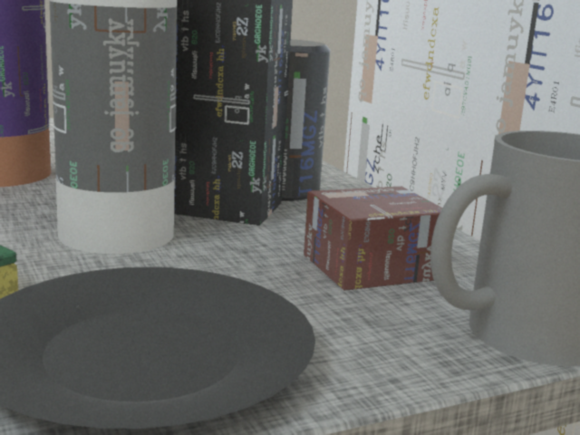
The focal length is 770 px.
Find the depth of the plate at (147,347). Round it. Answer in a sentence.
It's about 36 centimeters away.
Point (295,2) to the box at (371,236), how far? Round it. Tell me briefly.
Estimated: 244 centimeters.
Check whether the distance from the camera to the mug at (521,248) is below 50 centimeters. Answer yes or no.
Yes
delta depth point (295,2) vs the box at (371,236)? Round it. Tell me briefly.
About 231 centimeters.
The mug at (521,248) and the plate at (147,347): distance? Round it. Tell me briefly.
Close to 18 centimeters.
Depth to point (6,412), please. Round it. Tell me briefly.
Close to 31 centimeters.
